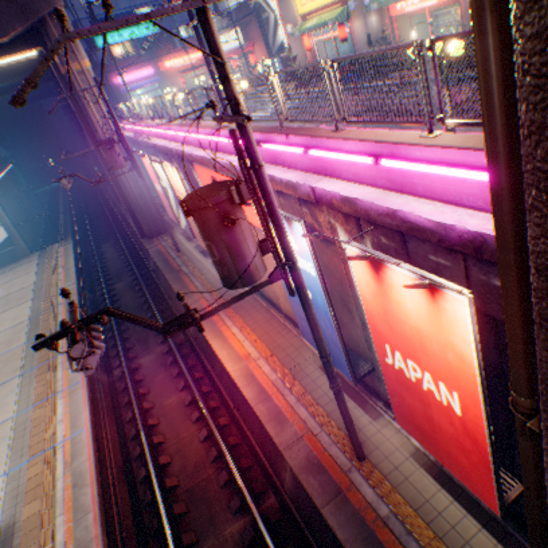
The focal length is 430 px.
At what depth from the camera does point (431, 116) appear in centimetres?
592

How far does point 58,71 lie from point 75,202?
114ft

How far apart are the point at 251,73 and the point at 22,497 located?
1410 inches

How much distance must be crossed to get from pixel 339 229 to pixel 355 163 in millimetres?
1479

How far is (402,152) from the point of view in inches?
242

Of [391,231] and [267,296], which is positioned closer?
[391,231]

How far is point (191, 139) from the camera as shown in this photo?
17581 mm

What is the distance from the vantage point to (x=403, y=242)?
6615 mm

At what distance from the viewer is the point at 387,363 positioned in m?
7.87

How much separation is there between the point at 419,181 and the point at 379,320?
8.11ft

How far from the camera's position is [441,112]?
575cm

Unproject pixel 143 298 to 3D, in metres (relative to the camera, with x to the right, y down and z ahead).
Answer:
(-7.20, 1.33, 25.17)

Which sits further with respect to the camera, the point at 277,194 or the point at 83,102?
the point at 83,102

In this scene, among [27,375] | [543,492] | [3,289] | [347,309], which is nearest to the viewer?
[543,492]

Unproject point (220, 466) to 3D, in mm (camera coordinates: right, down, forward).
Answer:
(-1460, 5591, 13058)

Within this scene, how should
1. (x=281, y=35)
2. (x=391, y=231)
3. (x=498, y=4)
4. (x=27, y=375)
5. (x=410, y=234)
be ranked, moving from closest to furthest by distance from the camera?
(x=498, y=4)
(x=410, y=234)
(x=391, y=231)
(x=27, y=375)
(x=281, y=35)

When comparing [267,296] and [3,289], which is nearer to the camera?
[267,296]

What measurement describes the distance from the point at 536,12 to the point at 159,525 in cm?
1356

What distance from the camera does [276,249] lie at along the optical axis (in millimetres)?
7638

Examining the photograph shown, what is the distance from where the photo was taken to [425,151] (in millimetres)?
5699

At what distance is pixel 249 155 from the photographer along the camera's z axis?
266 inches

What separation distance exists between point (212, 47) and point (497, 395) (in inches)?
262

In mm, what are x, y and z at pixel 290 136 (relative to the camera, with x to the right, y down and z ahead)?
(407, -3024, 9271)
